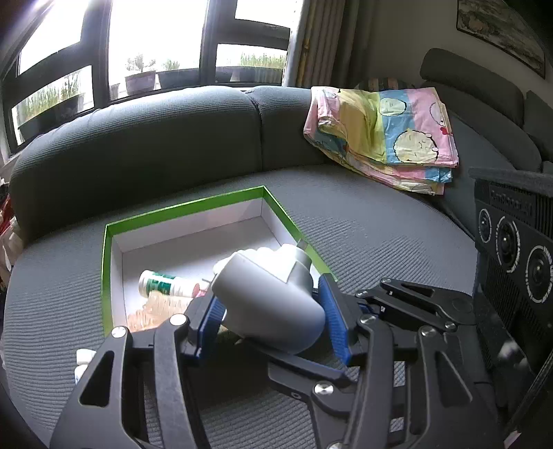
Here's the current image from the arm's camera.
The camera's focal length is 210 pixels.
**Is the folded colourful cloth at pixel (384, 135) nearer the camera than the grey plug adapter at pixel (273, 297), or is it the reverse? Format: JSON**
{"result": "grey plug adapter"}

**Is the green-rimmed white box at pixel (187, 207) nearer the camera than the green-labelled tube at pixel (166, 285), or is it the reverse? Format: JSON**
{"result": "green-labelled tube"}

**Is point (119, 291) nearer the camera than point (216, 225), or is it the reverse? Format: JSON**
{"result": "point (119, 291)"}

**Is point (306, 276) nearer the camera than point (179, 189), or is it the reverse? Format: JSON**
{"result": "point (306, 276)"}

